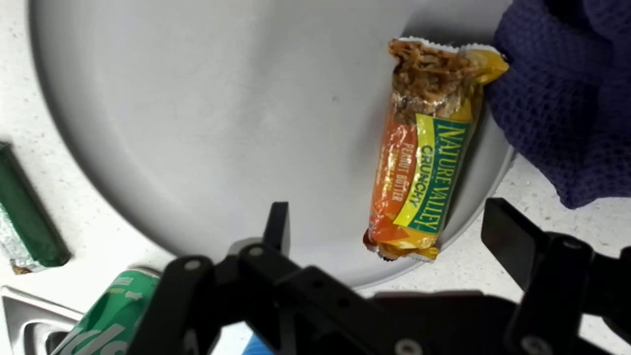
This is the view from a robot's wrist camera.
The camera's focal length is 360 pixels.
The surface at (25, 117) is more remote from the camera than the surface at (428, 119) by seventy-five millimetres.
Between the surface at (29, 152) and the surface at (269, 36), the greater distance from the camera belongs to the surface at (29, 152).
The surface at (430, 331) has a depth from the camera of eighty-five millimetres.
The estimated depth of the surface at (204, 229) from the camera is two hundred sixty-two millimetres.
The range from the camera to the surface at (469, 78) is one hundred sixty-three millimetres.
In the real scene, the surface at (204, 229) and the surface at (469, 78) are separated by one hundred ninety-eight millimetres, point to point.
